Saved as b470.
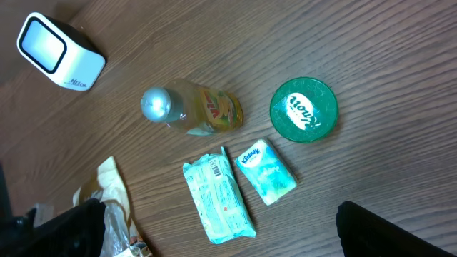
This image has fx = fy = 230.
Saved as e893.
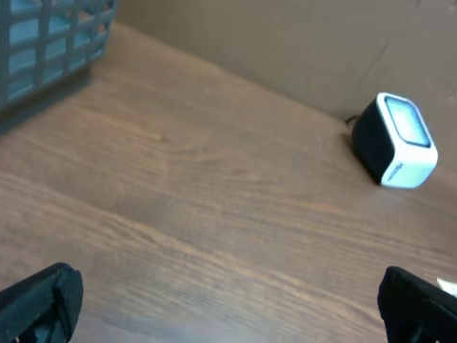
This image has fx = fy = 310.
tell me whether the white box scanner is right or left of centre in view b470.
left

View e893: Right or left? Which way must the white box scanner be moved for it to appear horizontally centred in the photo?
left

